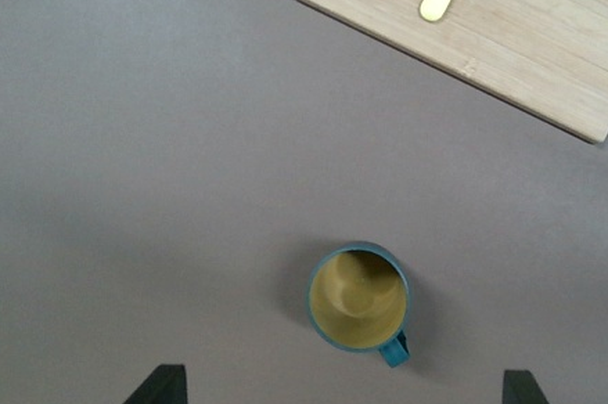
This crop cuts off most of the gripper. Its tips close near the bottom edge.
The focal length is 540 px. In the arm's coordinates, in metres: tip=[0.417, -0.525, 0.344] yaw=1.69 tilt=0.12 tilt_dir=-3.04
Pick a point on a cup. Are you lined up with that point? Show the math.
Cup: pixel (358, 287)
Spot straight below the gripper: (369, 272)
Gap right in the image ≈ -0.011 m
Gap up in the image ≈ -0.014 m
Image right, in the arm's axes = (cos(yaw), sin(yaw)) = (cos(1.69), sin(1.69)) = (-0.119, 0.993)
Image up, in the arm's axes = (-sin(yaw), cos(yaw)) = (-0.993, -0.119)
Move = gap right · image right + gap up · image up = -0.011 · (-0.119, 0.993) + (-0.014) · (-0.993, -0.119) = (0.015, -0.009) m
Target = tip + move = (0.417, -0.525) + (0.015, -0.009) = (0.432, -0.534) m
Length of the move = √(0.015² + (-0.009)²) = 0.017 m
Lined up (within 0.02 m)? 0.017 < 0.02, so yes
